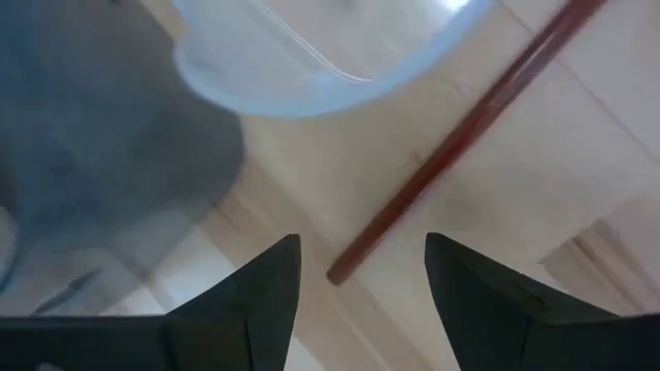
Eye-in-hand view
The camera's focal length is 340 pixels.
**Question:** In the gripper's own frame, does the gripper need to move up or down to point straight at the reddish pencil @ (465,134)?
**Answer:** up

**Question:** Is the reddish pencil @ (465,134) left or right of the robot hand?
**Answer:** right

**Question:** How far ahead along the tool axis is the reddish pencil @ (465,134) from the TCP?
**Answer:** 12 mm

